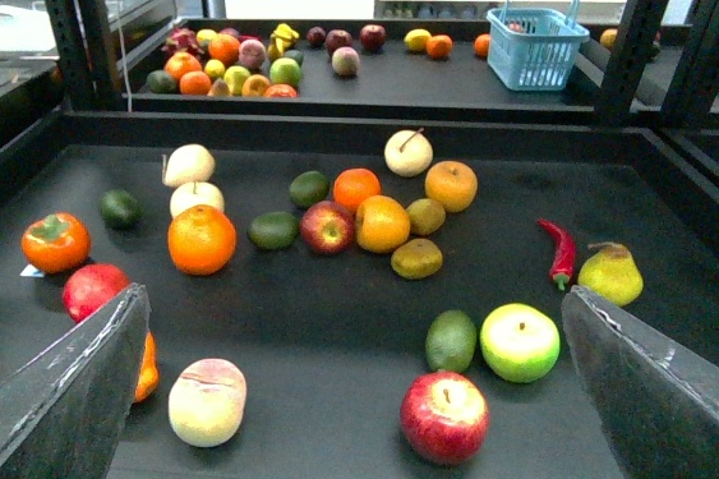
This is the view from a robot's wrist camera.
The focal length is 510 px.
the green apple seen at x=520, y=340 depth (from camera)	56.2 cm
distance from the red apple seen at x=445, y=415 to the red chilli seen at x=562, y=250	39.4 cm
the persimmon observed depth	70.1 cm
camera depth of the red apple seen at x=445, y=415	47.8 cm
